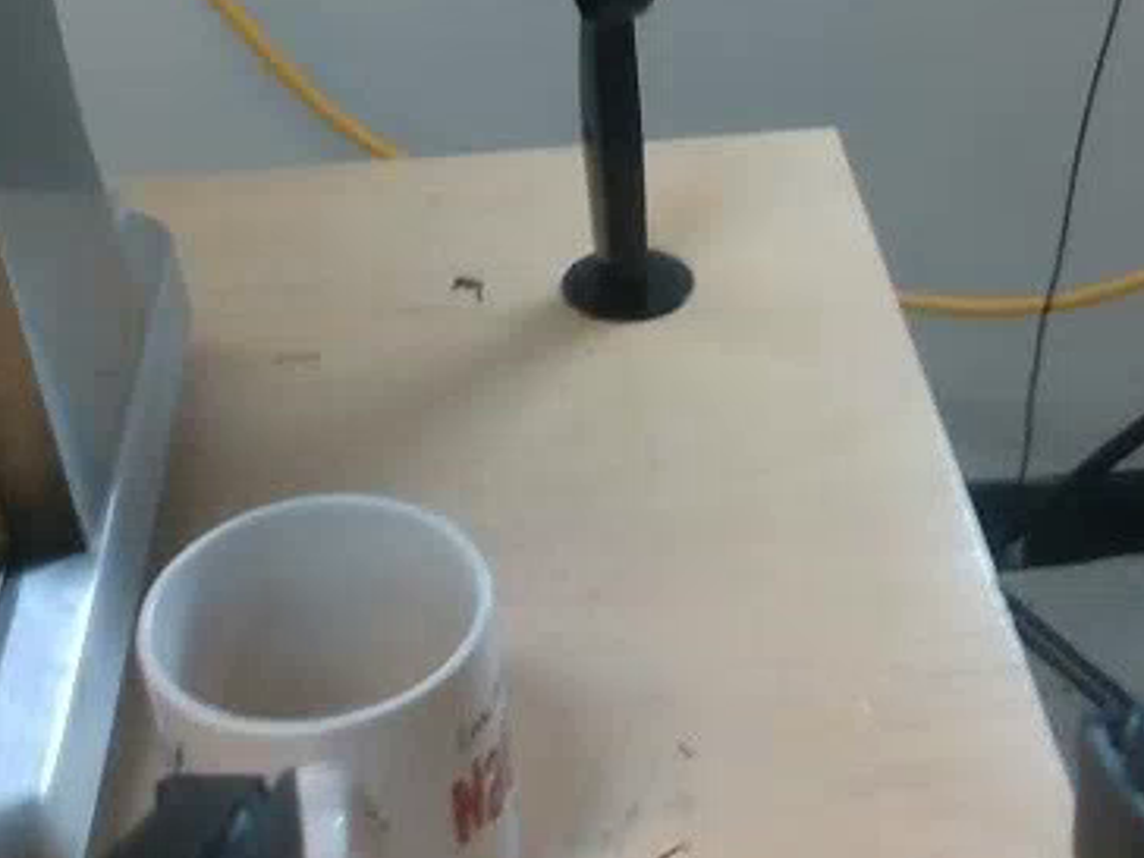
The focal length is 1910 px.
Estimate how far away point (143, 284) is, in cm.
62.4
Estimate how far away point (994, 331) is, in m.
1.62
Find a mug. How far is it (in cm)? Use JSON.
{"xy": [325, 671], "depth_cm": 50.3}
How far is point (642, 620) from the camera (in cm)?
58.1
